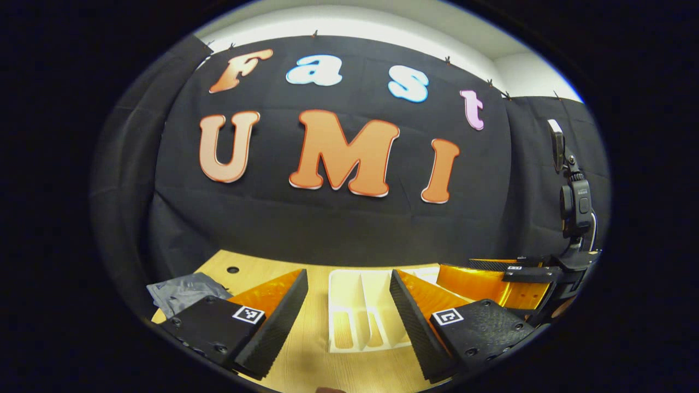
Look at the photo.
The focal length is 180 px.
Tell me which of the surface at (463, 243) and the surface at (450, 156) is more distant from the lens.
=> surface at (463, 243)
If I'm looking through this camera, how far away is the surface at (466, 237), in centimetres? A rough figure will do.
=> 87
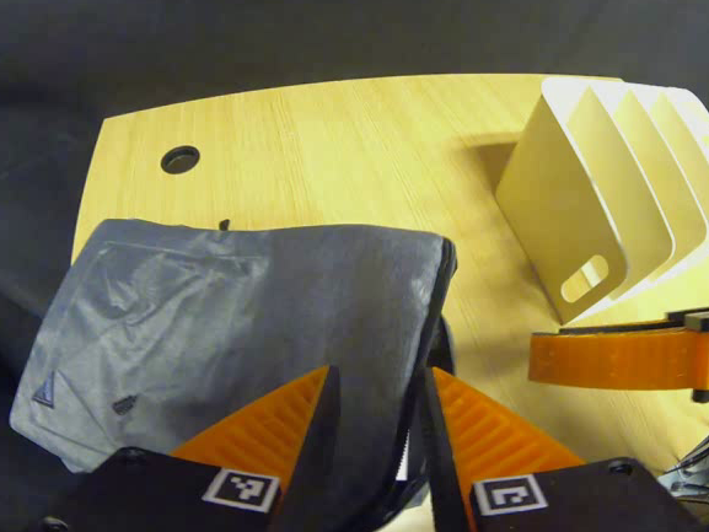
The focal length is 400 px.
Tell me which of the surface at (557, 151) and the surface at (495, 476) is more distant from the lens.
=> surface at (557, 151)
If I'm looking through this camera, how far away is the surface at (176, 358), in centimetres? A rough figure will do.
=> 32
